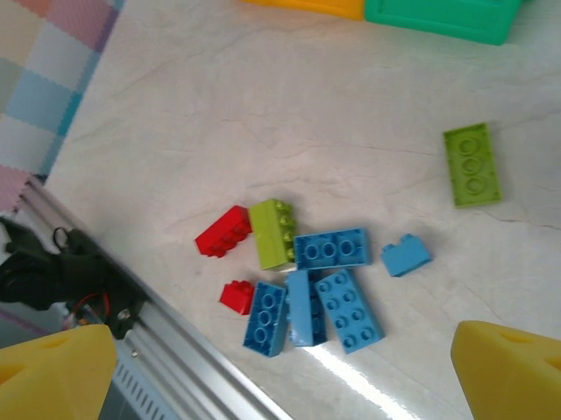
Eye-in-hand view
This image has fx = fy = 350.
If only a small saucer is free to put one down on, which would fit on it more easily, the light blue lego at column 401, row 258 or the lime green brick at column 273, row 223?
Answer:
the light blue lego
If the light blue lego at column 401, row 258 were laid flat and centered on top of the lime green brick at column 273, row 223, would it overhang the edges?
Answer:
no
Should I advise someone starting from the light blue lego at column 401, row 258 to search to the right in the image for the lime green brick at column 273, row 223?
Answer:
no
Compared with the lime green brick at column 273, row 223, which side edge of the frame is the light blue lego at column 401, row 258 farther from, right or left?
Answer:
left
